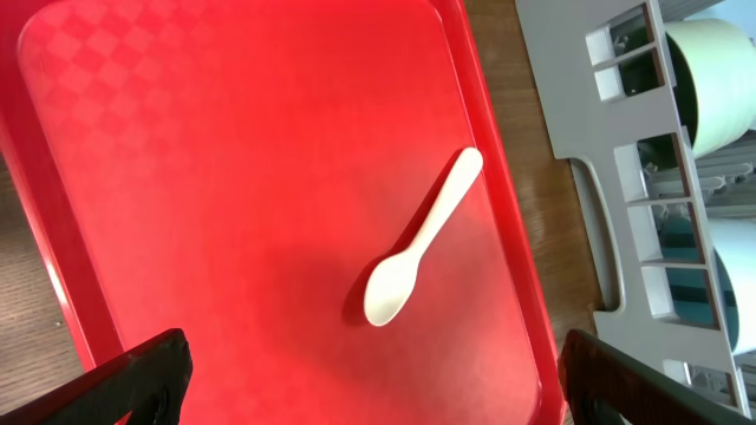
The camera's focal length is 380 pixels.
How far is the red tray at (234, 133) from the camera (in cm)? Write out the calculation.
Actual span ≈ 30.9 cm
Edge pixels: (26, 211), (517, 211)
Span in pixels = 517 − 26 = 491 px
Depth = focal length × actual span / span in pixels = 380 × 30.9 / 491 = 23.9 cm
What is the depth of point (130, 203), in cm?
20.8
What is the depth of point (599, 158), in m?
0.32
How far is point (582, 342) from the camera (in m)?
0.09
